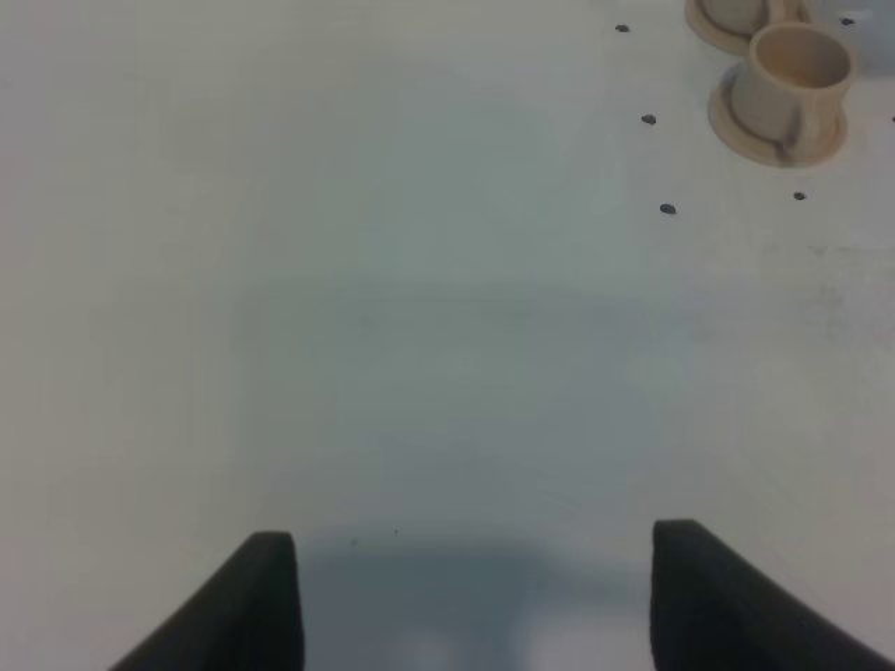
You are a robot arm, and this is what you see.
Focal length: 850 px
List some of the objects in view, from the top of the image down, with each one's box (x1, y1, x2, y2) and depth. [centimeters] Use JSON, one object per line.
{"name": "beige saucer", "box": [685, 0, 811, 55], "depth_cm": 48.2}
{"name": "beige cup", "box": [712, 22, 856, 165], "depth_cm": 42.0}
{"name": "beige saucer", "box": [709, 77, 847, 168], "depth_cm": 45.2}

